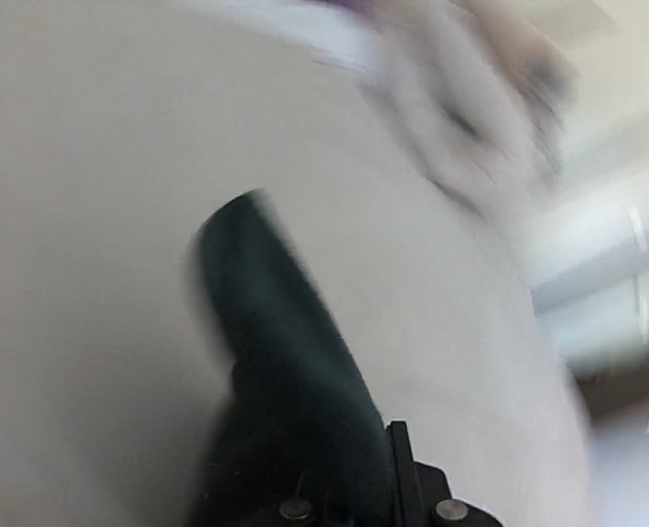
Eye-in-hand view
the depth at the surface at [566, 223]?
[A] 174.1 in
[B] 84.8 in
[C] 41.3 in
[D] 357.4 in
B
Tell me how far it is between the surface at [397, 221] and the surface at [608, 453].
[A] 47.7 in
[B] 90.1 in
B
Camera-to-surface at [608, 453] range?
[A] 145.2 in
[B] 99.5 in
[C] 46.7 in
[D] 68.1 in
D
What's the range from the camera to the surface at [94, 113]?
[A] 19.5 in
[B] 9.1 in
B
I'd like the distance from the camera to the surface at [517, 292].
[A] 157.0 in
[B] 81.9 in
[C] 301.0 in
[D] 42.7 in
D
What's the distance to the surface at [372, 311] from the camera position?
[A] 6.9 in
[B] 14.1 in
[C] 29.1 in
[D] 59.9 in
B
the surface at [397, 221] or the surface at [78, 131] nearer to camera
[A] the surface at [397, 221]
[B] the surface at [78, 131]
B
